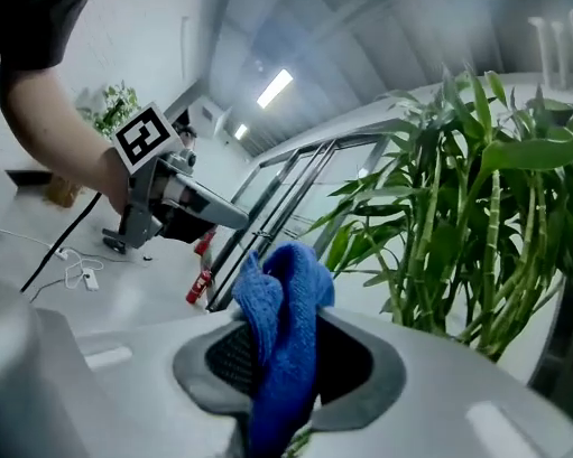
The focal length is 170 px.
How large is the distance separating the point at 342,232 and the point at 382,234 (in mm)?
117

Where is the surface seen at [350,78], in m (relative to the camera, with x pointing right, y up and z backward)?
(0.838, 2.009, -1.697)

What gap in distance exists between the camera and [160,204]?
0.575 ft

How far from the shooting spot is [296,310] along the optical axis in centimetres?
8.6

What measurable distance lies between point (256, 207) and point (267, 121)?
8.528ft

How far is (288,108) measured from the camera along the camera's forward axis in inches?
115.73

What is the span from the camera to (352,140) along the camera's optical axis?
1686 millimetres

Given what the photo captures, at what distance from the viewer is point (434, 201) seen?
21.9 cm

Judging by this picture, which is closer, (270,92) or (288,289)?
(288,289)

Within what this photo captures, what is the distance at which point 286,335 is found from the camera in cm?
8.2

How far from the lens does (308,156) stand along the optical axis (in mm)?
2365

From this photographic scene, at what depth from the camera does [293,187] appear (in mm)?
2017

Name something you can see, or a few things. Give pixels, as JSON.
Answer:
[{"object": "blue cloth", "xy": [282, 351]}]

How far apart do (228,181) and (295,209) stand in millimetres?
4094

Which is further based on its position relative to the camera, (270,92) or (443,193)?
(270,92)

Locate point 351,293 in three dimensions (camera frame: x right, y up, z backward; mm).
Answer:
(313, -320, -765)

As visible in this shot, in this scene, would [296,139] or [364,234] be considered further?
[296,139]

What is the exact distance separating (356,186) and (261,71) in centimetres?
335.5
